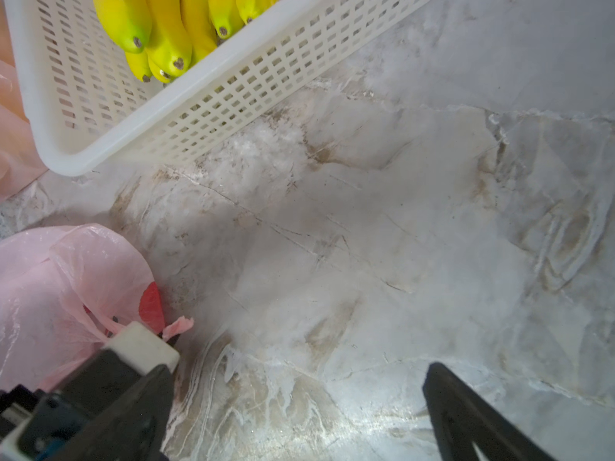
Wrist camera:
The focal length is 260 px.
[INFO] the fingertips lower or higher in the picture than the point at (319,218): Lower
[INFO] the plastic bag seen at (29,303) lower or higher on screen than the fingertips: Higher
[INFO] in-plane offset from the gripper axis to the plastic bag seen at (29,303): Left: 12 inches, down: 4 inches
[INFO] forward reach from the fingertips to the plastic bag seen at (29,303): 6 inches
